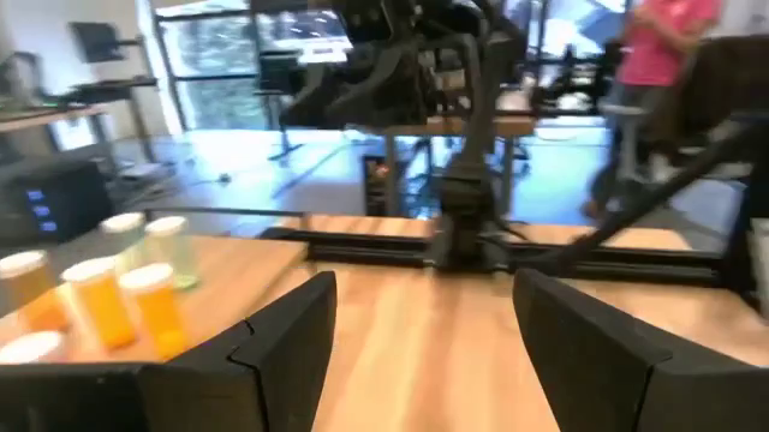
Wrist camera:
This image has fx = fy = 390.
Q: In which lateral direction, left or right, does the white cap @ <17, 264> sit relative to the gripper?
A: left
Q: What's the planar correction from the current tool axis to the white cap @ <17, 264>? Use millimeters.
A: left: 270, down: 66
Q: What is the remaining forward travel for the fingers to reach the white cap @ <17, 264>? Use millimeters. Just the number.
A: 145
